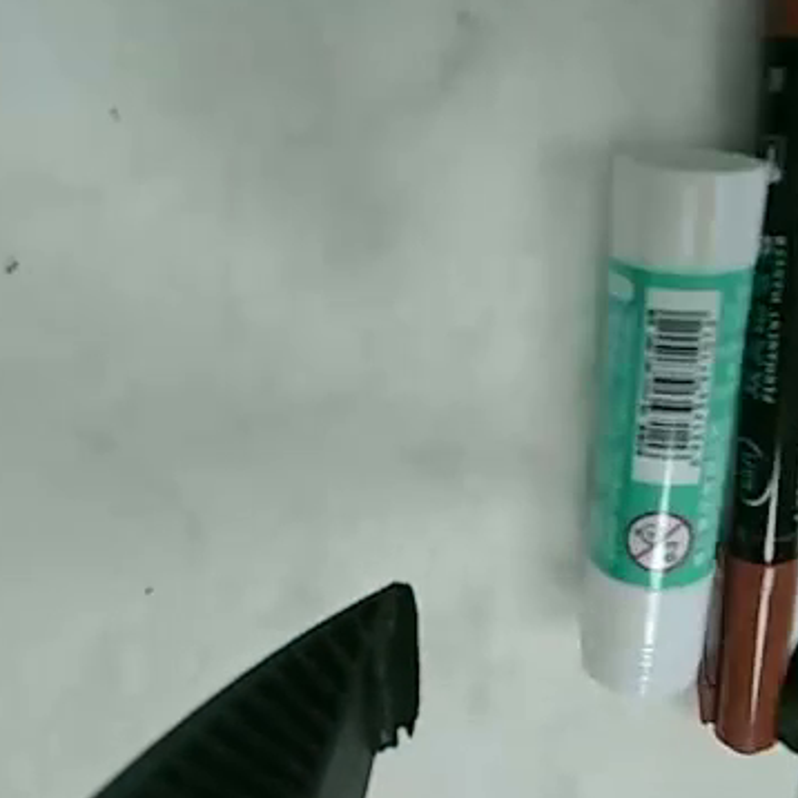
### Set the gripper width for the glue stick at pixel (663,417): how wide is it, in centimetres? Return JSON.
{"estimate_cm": 2.3}

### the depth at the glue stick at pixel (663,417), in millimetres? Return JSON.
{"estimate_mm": 161}

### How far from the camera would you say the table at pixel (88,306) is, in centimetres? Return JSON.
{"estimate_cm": 16.6}

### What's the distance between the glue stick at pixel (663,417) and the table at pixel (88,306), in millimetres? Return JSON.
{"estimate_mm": 96}

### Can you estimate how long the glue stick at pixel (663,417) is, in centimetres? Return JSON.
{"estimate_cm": 9.2}

